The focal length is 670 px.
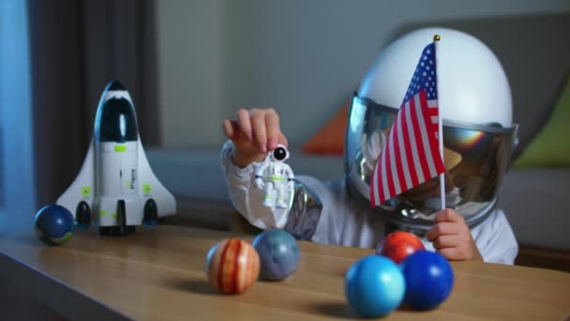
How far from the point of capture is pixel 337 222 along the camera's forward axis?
1319 mm

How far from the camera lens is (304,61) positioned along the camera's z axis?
3.32 meters

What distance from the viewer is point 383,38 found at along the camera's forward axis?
3.05 m

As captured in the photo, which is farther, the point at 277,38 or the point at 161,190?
the point at 277,38

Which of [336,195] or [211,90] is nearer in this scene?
[336,195]

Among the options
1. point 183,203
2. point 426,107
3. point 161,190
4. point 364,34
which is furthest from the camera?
point 364,34

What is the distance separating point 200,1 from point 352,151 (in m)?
2.45

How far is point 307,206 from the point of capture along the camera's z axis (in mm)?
1158

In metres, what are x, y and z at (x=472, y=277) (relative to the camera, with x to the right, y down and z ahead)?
(0.23, 0.14, 0.81)

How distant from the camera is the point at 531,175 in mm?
1955

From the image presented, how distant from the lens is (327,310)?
2.18 feet

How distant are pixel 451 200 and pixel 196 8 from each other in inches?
100

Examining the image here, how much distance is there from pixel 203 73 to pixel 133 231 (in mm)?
2504

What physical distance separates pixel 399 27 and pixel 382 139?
1884 millimetres

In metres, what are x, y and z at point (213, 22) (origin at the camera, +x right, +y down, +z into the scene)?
(-0.38, -0.74, 3.60)

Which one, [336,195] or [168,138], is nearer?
[336,195]

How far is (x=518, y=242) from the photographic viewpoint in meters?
1.88

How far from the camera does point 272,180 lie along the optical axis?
0.97 m

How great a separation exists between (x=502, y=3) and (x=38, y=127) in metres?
1.95

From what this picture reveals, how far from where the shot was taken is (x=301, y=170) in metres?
2.28

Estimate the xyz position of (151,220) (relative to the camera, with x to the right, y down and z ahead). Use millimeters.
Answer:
(-226, 101, 1135)

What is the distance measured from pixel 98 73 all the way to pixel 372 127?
1.88m

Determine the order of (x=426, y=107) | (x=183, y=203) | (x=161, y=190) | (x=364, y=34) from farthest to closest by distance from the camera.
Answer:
(x=364, y=34) → (x=183, y=203) → (x=161, y=190) → (x=426, y=107)
